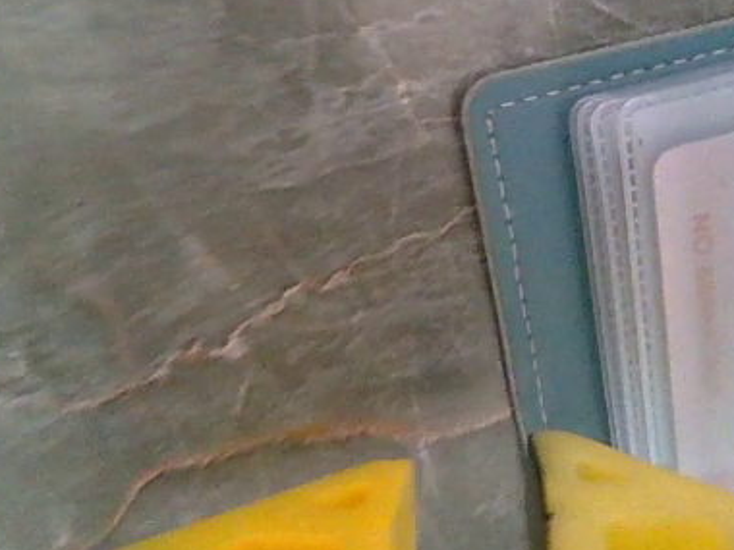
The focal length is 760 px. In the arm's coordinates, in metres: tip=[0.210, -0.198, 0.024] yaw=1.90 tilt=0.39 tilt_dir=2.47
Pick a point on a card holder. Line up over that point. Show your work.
Card holder: pixel (528, 230)
Going straight down, the gripper lands at: (435, 413)
Gap right in the image ≈ 0.013 m
Gap up in the image ≈ 0.026 m
Image right, in the arm's axes = (cos(yaw), sin(yaw)) = (cos(1.90), sin(1.90)) = (-0.323, 0.946)
Image up, in the arm's axes = (-sin(yaw), cos(yaw)) = (-0.946, -0.323)
Move = gap right × image right + gap up × image up = 0.013 × (-0.323, 0.946) + 0.026 × (-0.946, -0.323) = (-0.029, 0.004) m
Goal = tip + move = (0.210, -0.198) + (-0.029, 0.004) = (0.181, -0.194) m
Distance to move = √((-0.029)² + 0.004²) = 0.029 m
Lined up before the move (within 0.02 m)? 0.029 ≥ 0.02, so no
